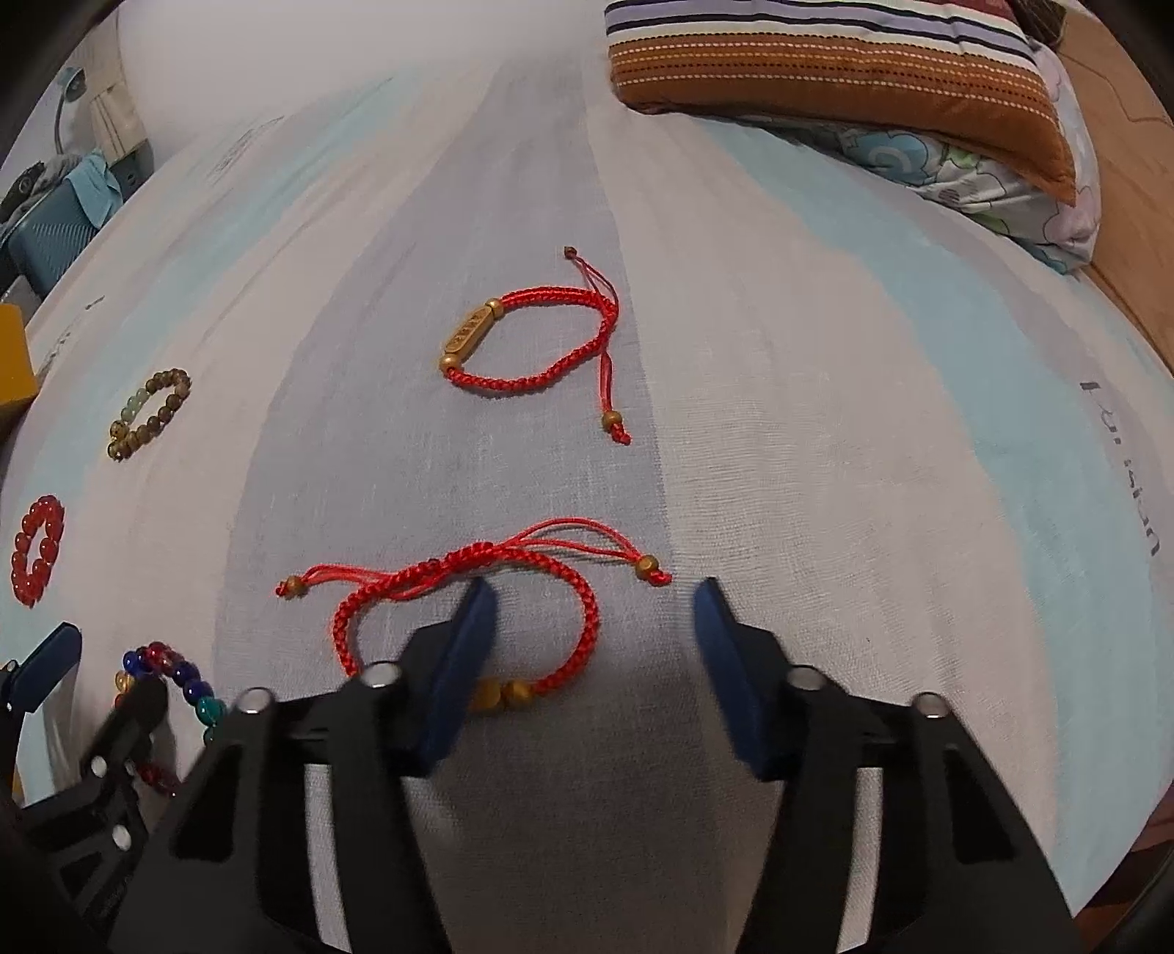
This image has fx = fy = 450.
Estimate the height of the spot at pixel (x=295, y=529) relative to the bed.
Its height is 0 millimeters.

